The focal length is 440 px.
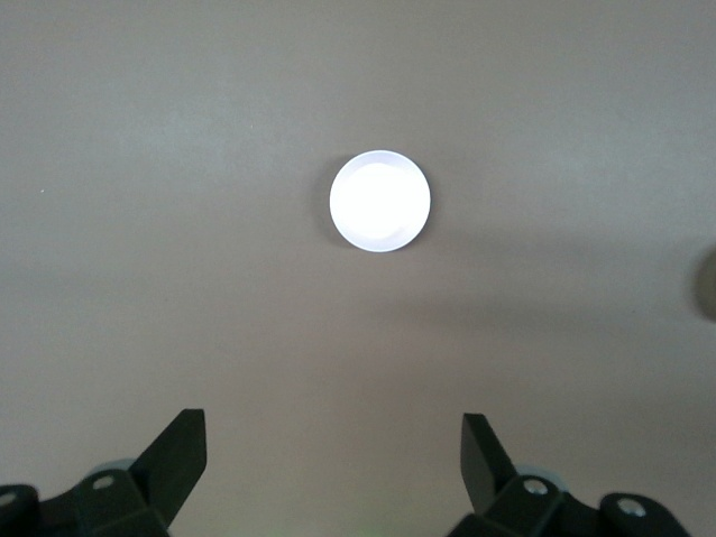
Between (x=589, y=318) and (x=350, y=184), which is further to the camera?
(x=589, y=318)

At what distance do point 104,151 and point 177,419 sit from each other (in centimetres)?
52.8

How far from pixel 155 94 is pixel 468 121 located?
0.390 meters

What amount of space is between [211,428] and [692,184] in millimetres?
732

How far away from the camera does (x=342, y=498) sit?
64.2 centimetres

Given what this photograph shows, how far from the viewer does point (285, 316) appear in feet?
1.937

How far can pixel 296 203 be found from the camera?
564mm

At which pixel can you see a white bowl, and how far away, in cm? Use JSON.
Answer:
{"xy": [381, 202], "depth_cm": 55.9}

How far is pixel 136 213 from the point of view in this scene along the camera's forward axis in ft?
1.854

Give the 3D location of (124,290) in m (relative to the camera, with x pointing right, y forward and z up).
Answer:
(-0.315, 0.584, -0.030)

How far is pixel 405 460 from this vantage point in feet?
2.065

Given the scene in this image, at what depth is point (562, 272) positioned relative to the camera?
0.578 meters

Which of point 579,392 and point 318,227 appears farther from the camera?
point 579,392

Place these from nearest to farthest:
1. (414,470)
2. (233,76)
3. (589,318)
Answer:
(233,76) → (589,318) → (414,470)

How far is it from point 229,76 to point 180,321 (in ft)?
1.062

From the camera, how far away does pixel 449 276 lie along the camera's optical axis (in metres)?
0.580

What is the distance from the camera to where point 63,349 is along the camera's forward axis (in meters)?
0.600

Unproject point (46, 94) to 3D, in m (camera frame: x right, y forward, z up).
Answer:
(-0.384, 0.538, 0.215)
